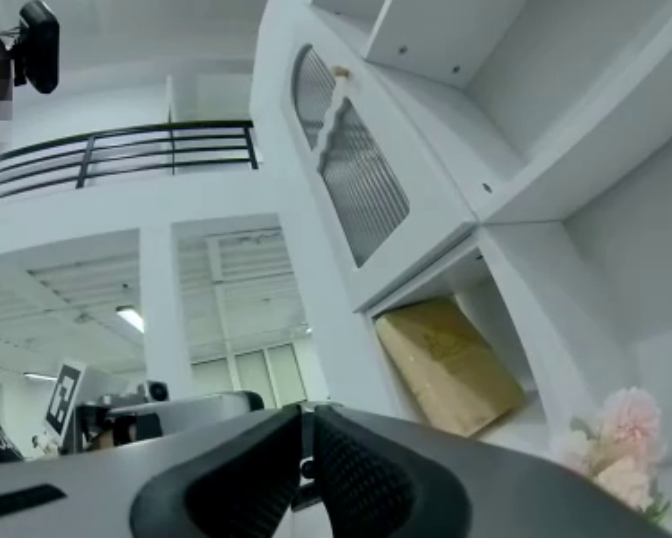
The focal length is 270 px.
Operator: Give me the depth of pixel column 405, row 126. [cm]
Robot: 31.9 cm
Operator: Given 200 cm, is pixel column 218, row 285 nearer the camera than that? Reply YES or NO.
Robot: NO
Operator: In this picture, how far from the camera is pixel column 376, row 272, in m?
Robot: 0.437 m
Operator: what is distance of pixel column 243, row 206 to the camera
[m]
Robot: 1.933 m
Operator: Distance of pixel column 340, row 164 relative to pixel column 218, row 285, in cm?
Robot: 292.5 cm
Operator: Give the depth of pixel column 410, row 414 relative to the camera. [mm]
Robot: 440 mm
